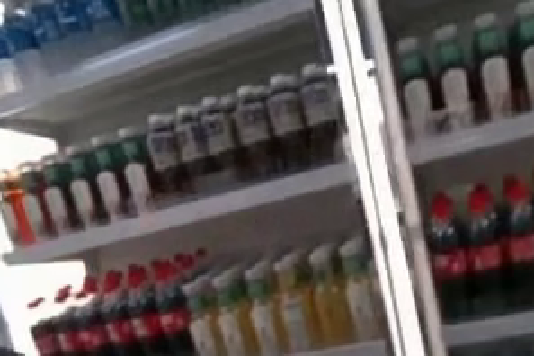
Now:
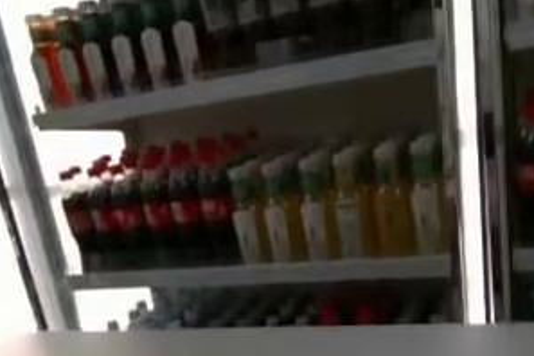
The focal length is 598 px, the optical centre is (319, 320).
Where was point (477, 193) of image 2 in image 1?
[401, 283]
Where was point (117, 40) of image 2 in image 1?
[76, 183]
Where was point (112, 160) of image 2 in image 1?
[73, 288]
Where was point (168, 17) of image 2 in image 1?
[120, 160]
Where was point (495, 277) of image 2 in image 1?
[427, 354]
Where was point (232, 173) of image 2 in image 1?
[186, 288]
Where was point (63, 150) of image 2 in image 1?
[28, 282]
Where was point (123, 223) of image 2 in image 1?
[87, 343]
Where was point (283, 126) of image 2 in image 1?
[228, 243]
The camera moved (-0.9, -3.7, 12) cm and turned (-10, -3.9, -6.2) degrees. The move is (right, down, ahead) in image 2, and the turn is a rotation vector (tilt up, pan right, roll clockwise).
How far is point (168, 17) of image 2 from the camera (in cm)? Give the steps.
Match in image 1: (120, 160)
Lens distortion: small
Corrected for the turn = (120, 160) rotated by (10, 3.9, 6.2) degrees = (177, 26)
Parallax in x = 177 − 168 = 9 px, too small to triangulate
Depth ≈ 115.6 cm
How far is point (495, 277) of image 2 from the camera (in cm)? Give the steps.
Match in image 1: (427, 354)
Lens distortion: small
Corrected for the turn = (427, 354) rotated by (10, 3.9, 6.2) degrees = (471, 263)
Parallax in x = 471 − 495 = -24 px
Pixels from centre = 471 − 319 = 152 px
Depth = (focal length × move right − pixels from centre × move ahead) / parallax = (598 × (-0.9) − 152 × 12) / (-24) = (-538.2 − 1824) / (-24) = -2362.2 / (-24) = 98.4 cm
